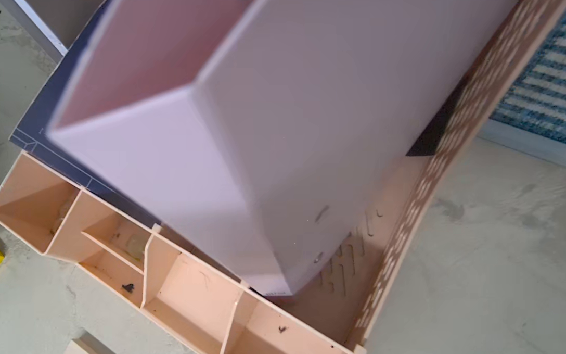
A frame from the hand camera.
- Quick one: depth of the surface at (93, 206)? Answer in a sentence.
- Judging by eye, the surface at (93, 206) is 29.1 cm from the camera.
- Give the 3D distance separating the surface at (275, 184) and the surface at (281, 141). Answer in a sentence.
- The Euclidean distance from the surface at (275, 184) to the surface at (281, 141) measures 1.4 cm.
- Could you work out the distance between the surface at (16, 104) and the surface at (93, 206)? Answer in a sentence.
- The surface at (16, 104) and the surface at (93, 206) are 28.6 cm apart.
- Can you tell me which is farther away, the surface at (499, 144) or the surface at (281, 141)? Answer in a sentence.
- Out of the surface at (499, 144) and the surface at (281, 141), the one further from the camera is the surface at (499, 144).
